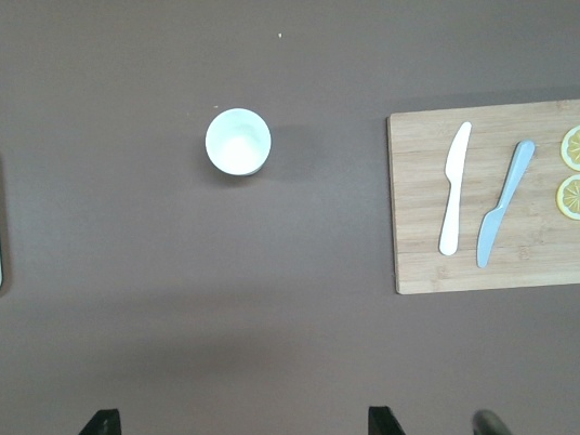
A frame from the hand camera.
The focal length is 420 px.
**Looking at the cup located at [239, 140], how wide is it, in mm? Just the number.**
80

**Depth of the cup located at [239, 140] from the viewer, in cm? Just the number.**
55.4

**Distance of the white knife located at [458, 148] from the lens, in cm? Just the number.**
54.0

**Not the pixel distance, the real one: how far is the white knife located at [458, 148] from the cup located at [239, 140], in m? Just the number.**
0.285

